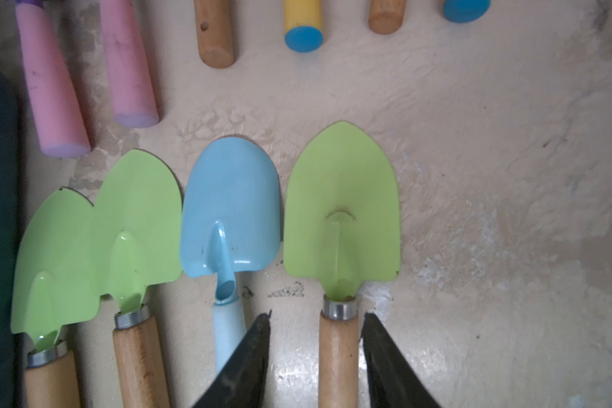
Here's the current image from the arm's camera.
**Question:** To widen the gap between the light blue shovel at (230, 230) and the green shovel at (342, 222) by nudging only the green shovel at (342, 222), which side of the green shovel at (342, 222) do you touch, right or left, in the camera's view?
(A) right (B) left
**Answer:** B

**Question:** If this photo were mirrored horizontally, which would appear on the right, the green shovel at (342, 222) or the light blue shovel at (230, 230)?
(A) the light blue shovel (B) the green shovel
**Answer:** A

